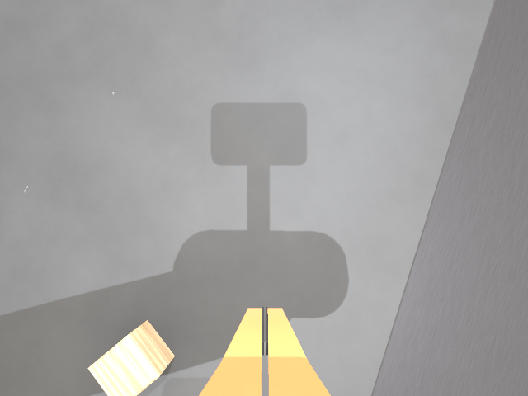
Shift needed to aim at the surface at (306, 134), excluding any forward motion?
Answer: 2.9 cm right, 7.1 cm up
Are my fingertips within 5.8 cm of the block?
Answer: no
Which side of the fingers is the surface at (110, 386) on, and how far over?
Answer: 9.0 cm left
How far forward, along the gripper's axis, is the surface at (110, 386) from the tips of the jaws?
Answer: roughly 2.8 cm
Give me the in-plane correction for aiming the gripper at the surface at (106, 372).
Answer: 9.3 cm left, 6.1 cm down
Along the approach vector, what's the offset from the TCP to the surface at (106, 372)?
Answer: roughly 3.1 cm
